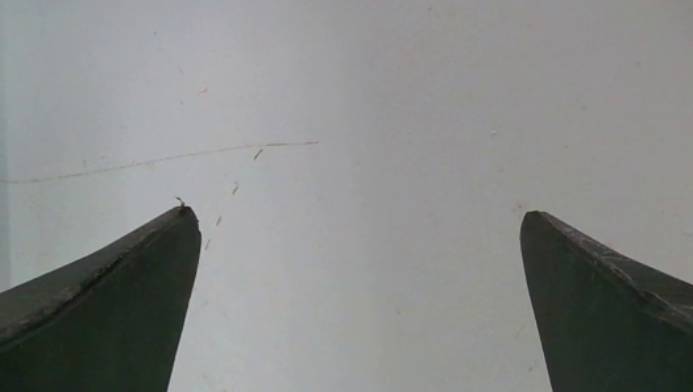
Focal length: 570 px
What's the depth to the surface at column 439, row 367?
About 27.6 cm from the camera.
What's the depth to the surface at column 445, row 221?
About 28.1 cm from the camera.
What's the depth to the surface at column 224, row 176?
About 25.6 cm from the camera.
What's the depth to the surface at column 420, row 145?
About 28.0 cm from the camera.
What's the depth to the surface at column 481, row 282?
About 28.4 cm from the camera.
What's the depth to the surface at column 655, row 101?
About 31.7 cm from the camera.
